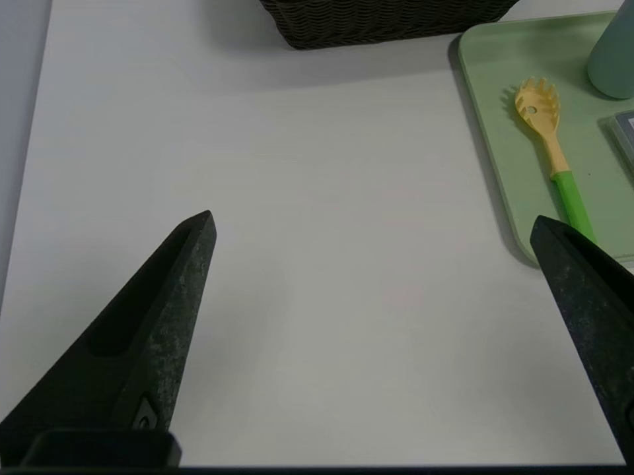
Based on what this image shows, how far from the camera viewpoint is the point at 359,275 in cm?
34.6

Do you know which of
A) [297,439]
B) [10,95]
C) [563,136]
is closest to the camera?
[297,439]

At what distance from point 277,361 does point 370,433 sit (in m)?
0.086

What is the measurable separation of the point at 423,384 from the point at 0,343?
0.329 m

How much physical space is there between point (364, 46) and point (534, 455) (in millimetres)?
396

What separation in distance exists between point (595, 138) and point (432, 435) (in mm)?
303

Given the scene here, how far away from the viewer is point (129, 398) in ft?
0.233

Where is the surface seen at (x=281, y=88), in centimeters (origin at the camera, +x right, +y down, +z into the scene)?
(-3.4, -14.8, 42.5)

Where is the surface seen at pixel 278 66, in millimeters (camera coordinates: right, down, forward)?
(-39, -173, 436)

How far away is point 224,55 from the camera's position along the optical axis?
44.6 cm

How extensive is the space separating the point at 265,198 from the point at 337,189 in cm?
6.4

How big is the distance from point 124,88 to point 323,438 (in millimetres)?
379

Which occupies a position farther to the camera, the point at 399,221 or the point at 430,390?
the point at 399,221

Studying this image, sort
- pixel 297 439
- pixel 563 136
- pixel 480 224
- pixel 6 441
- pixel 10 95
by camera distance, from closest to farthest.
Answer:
pixel 6 441 < pixel 297 439 < pixel 480 224 < pixel 563 136 < pixel 10 95

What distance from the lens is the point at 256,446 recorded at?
0.993ft

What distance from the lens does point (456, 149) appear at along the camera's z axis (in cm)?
38.6

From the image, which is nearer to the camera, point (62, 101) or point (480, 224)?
point (480, 224)

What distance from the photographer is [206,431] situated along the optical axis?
30.9 centimetres

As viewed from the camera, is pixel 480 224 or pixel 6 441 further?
pixel 480 224

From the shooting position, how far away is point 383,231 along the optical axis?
36.0 centimetres

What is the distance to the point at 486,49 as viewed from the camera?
42.6 centimetres

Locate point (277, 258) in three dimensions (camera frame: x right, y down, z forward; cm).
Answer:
(-3.2, 1.7, 35.7)

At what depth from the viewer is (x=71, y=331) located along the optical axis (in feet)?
1.128
